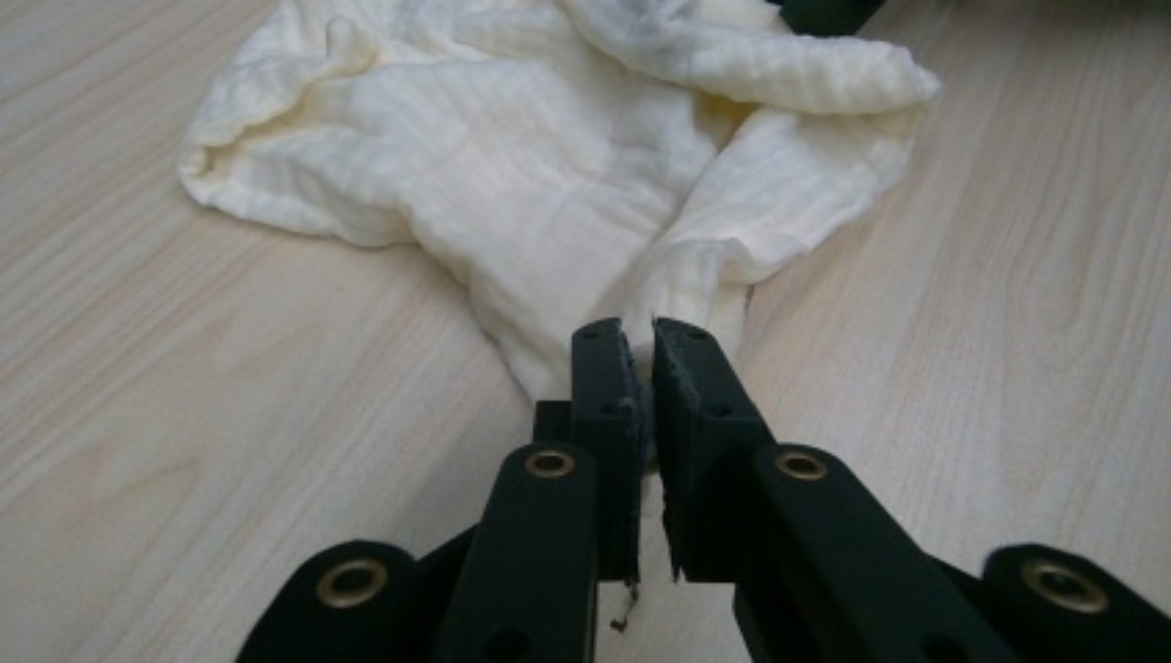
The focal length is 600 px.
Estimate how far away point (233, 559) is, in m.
0.130
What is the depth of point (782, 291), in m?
0.166
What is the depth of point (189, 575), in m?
0.128
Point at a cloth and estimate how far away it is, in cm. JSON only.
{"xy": [611, 147], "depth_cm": 18.4}
